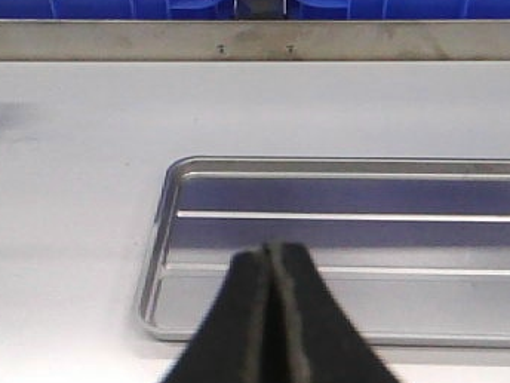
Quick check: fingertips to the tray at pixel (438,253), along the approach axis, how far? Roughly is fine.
Estimated 25cm.
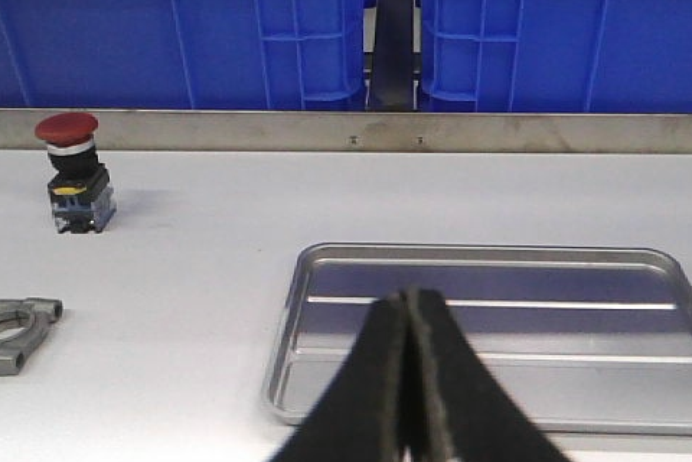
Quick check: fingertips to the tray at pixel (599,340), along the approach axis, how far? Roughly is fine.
Estimated 23cm.
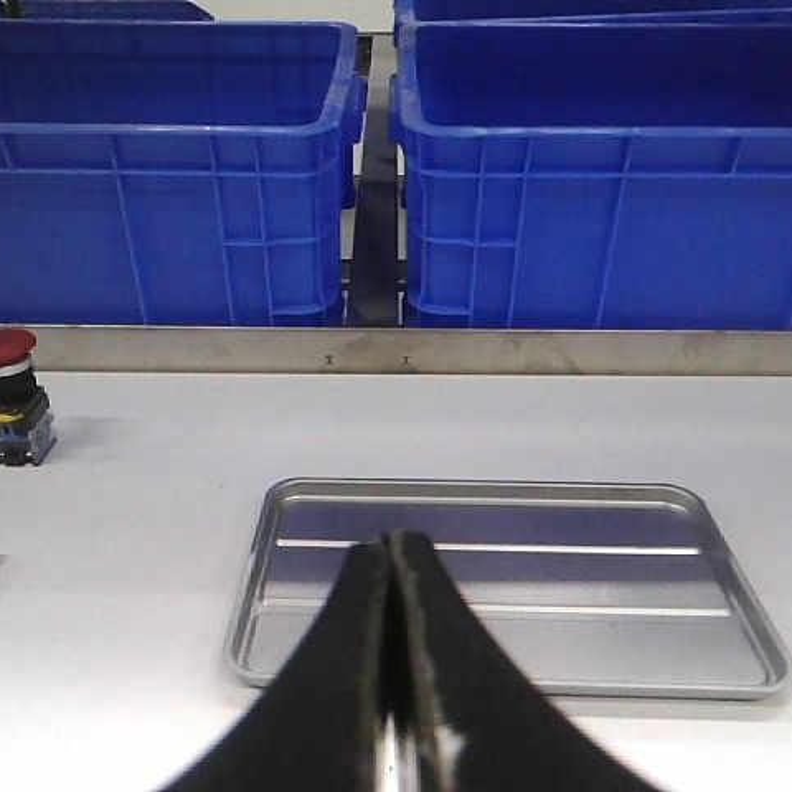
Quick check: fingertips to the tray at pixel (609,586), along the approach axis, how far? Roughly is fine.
Estimated 23cm.
